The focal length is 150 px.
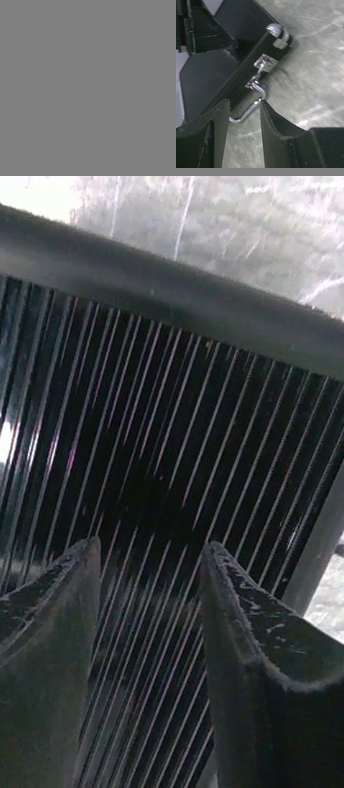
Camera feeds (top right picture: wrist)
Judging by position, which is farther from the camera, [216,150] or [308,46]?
[308,46]

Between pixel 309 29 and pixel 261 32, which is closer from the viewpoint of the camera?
pixel 261 32

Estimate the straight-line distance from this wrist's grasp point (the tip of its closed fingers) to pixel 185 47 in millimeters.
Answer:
121

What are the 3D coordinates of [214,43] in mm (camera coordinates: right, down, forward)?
(-70, -63, 230)

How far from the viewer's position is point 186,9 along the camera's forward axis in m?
0.185

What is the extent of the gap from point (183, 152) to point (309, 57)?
0.235m

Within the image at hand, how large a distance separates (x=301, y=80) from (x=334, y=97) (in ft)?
0.187

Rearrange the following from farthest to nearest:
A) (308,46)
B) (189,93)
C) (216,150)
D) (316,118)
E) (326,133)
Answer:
(189,93)
(308,46)
(316,118)
(216,150)
(326,133)

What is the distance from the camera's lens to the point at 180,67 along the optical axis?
1.799 ft

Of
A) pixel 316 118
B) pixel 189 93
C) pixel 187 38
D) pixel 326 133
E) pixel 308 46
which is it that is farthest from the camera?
pixel 189 93

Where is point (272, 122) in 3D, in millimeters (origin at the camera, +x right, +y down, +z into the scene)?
(7, 22, 87)

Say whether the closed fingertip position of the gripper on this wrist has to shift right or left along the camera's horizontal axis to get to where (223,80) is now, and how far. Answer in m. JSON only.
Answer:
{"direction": "left", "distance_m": 0.054}

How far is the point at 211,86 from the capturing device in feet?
0.995

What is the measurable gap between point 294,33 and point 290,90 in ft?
0.340

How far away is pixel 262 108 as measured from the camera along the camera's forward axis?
0.119 meters

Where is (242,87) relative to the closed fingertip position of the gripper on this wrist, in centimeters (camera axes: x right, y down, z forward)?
(-1.8, -1.0, 13.8)

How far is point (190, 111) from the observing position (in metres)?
0.341

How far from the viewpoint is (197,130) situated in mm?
71

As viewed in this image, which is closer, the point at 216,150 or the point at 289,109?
the point at 216,150

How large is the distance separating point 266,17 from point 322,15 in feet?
0.297

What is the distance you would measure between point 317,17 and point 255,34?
10.7 centimetres

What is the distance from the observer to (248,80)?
27.7cm

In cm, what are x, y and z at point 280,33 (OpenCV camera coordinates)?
(3.1, -7.6, 23.2)

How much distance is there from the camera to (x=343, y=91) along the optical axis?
20.9 cm

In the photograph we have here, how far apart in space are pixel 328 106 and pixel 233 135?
0.203m

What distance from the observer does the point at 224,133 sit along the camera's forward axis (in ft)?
0.392

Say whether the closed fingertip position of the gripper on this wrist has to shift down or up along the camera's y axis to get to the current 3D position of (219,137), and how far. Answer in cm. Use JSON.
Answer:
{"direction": "down", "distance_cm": 1.9}
